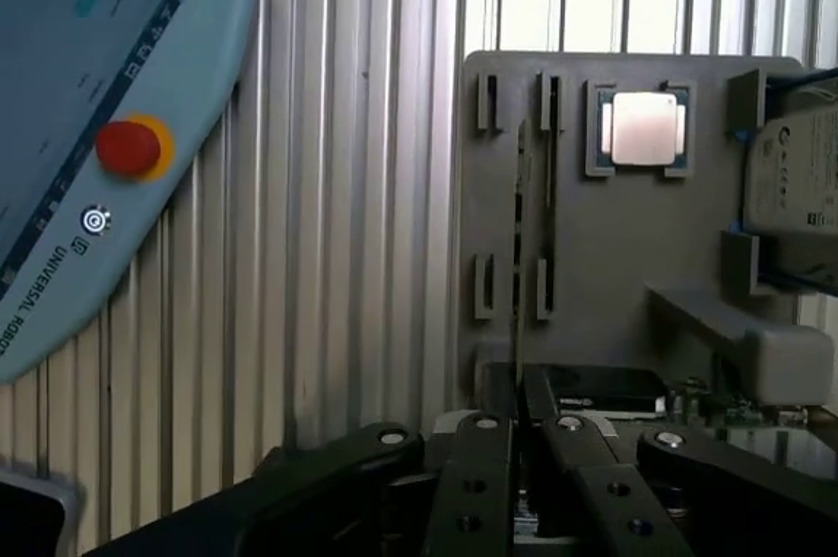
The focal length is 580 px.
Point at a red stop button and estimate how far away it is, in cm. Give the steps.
Location: (127, 147)
Opposite edges: (128, 121), (128, 177)
Apparent size = 177 - 121 = 56 px
Physical size ≈ 2.9 cm
Depth = focal length · physical size / apparent size = 580 · 2.9 / 56 = 30.0 cm
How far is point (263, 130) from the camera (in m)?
0.361
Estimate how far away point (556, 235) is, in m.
0.337
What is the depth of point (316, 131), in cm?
35.8
